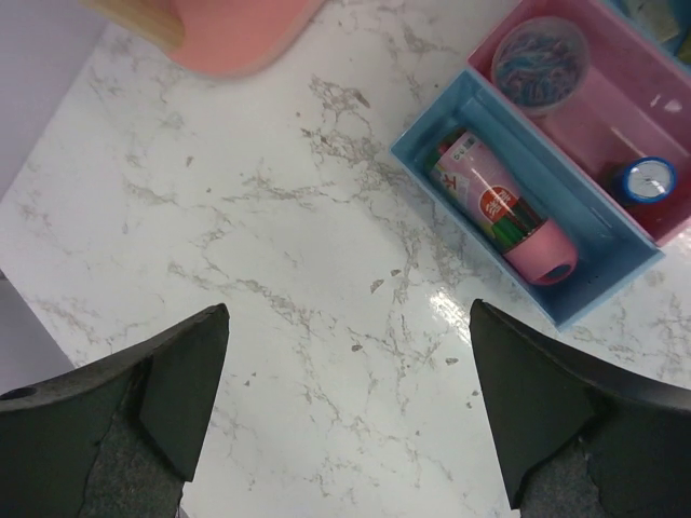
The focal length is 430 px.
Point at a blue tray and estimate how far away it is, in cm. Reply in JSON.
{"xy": [615, 253], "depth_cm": 29.4}
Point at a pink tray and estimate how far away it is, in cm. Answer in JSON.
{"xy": [629, 112], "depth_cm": 30.8}
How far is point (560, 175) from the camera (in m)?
0.303
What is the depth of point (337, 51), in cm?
37.0
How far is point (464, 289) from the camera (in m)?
0.356
